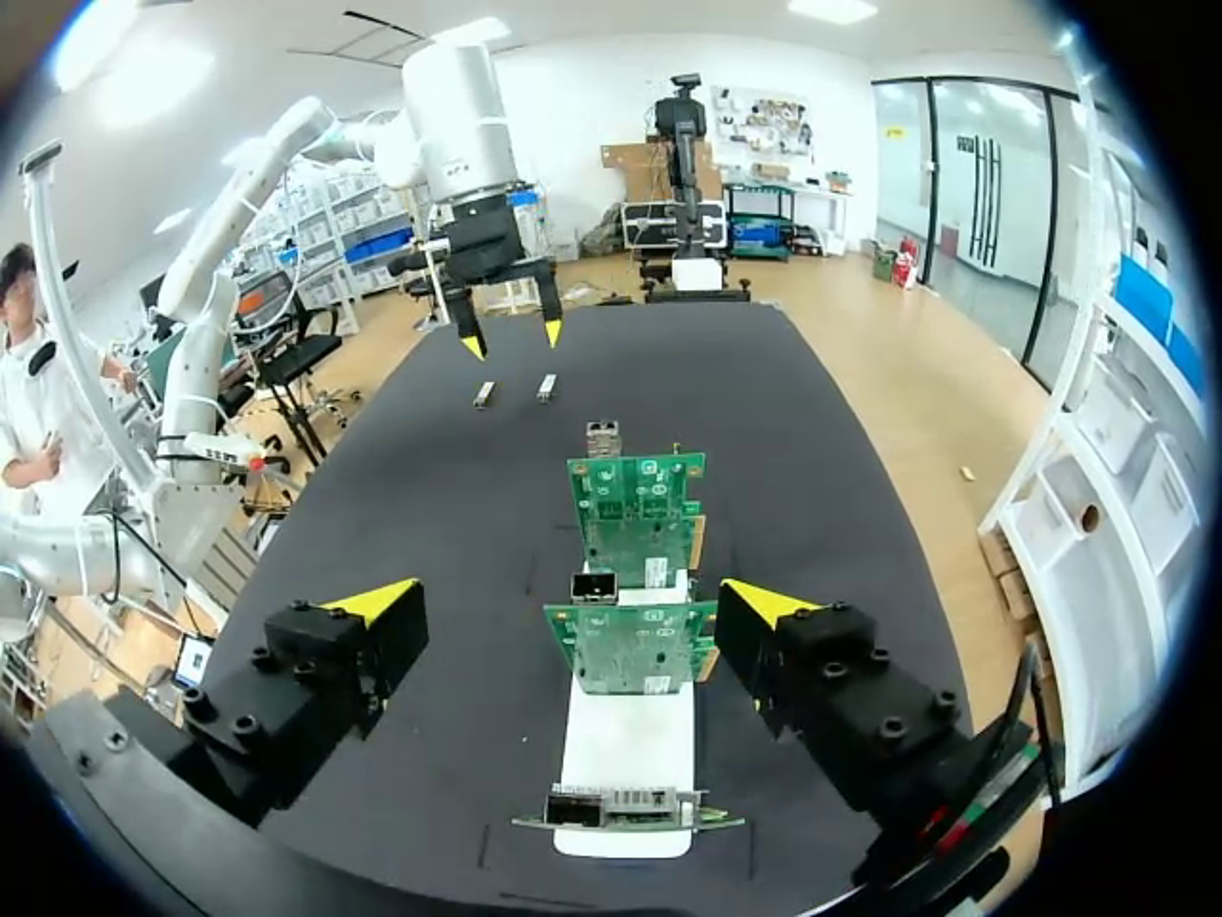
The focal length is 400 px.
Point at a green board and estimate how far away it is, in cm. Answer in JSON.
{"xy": [638, 514], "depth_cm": 20.9}
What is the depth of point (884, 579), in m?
0.247
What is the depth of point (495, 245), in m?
0.349
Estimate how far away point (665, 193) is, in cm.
285.4
